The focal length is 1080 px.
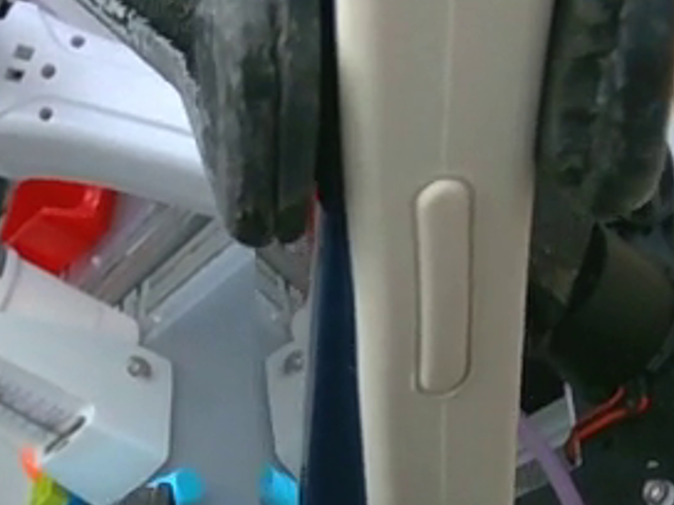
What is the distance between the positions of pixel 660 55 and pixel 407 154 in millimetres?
14

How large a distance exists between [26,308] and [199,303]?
0.138 m

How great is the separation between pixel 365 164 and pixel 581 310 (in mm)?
397

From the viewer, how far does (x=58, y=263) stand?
128.2 cm

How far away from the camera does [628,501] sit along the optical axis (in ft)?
1.494

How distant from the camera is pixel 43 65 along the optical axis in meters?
0.441

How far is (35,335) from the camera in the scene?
786 mm

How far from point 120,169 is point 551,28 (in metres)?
0.402

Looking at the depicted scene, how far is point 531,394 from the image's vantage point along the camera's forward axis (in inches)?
20.26

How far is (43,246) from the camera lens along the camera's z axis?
128.2 centimetres

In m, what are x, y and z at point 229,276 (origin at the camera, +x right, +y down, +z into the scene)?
(-0.086, 0.020, 0.845)

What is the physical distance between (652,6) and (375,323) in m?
0.025

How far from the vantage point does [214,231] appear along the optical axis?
90.3 centimetres

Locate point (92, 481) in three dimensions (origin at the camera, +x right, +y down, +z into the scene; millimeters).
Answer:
(-184, 172, 785)

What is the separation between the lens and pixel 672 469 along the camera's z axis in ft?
1.465

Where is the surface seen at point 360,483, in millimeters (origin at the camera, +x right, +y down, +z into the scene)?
(2, 19, 86)

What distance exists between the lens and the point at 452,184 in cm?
6.2
